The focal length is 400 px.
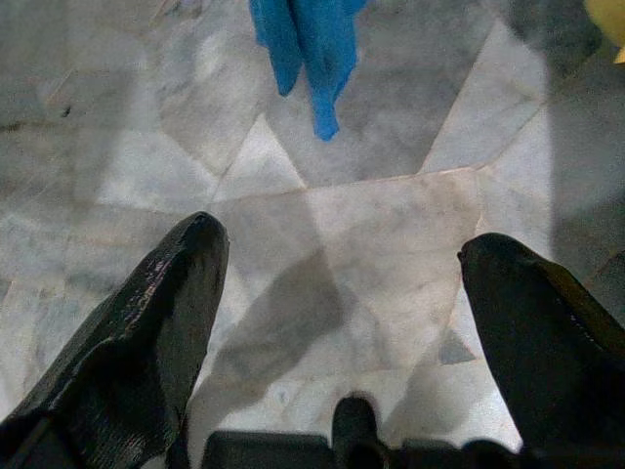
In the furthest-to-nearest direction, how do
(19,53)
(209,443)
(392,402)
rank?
(19,53) → (392,402) → (209,443)

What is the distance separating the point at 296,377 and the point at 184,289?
60.2 centimetres

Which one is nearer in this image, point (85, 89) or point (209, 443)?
point (209, 443)

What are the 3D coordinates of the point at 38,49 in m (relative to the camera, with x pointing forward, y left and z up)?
(0.827, 0.581, 0.389)

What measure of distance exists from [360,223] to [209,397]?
37.5 centimetres

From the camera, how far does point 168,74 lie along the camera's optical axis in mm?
748

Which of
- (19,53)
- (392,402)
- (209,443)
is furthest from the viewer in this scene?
(19,53)

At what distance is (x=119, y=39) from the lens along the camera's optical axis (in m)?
0.792

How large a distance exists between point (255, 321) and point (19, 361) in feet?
1.353

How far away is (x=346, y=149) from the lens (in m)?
0.673

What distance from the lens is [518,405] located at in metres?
0.078

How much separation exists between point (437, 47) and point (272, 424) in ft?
2.259

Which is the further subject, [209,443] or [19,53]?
[19,53]

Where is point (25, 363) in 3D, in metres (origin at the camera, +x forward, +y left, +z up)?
(0.666, 0.488, -0.222)

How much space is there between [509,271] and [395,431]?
0.603 m

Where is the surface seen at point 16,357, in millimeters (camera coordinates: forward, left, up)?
(670, 507, -211)

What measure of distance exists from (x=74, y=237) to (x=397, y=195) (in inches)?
22.57

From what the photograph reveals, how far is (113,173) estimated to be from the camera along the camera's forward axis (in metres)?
0.724

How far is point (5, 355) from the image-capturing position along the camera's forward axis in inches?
26.52

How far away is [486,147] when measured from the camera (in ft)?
2.123

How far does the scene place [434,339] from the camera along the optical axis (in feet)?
2.020

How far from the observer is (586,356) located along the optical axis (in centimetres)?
6.1
